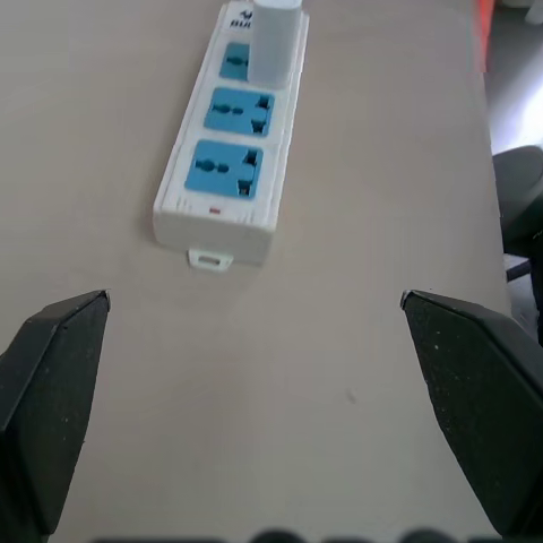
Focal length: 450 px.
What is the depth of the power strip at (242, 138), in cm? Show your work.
Actual span ≈ 5.6 cm
Endpoints: (181, 126), (289, 148)
Span in pixels = √((289 − 181)² + (148 − 126)²) = 110 px
Depth = focal length × actual span ÷ span in pixels = 450 × 5.6 ÷ 110 = 22.9 cm
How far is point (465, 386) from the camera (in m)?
0.079
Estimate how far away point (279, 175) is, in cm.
21.4
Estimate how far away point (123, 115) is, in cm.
28.2
